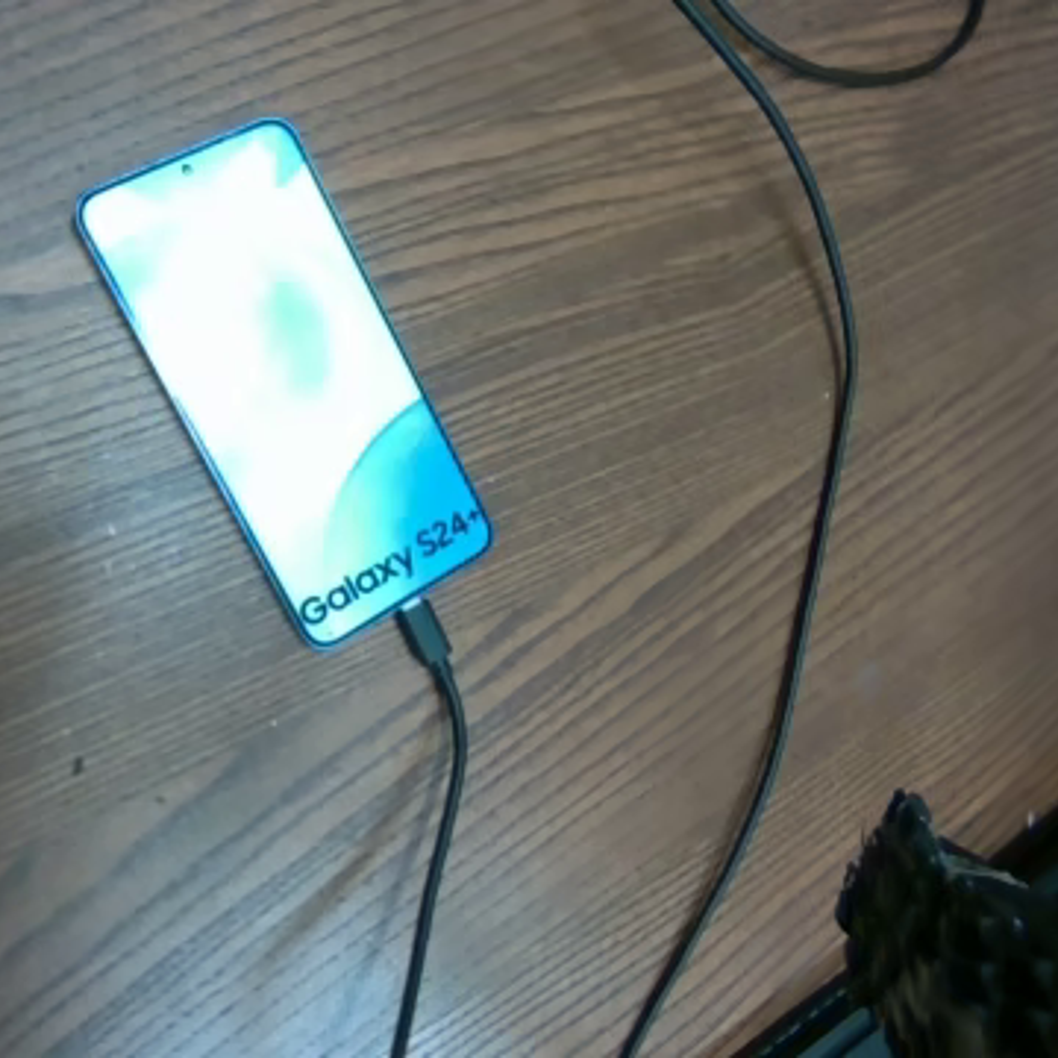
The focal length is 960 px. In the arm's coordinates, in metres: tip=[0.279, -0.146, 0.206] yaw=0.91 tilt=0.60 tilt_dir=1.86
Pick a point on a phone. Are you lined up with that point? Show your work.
Phone: at (213, 233)
Going straight down, the gripper lands at: (160, 648)
Offset right in the picture ≈ 0.013 m
Offset up in the picture ≈ 0.128 m
Picture right, in the arm's axes = (cos(yaw), sin(yaw)) = (cos(0.91), sin(0.91)) = (0.614, 0.790)
Picture up, in the arm's axes = (-sin(yaw), cos(yaw)) = (-0.790, 0.614)
Move = offset right × picture right + offset up × picture up = 0.013 × (0.614, 0.790) + 0.128 × (-0.790, 0.614) = (-0.093, 0.089) m
Goal = tip + move = (0.279, -0.146) + (-0.093, 0.089) = (0.186, -0.057) m
Distance to move = √((-0.093)² + 0.089²) = 0.129 m
Lined up (within 0.02 m)? 0.129 ≥ 0.02, so no
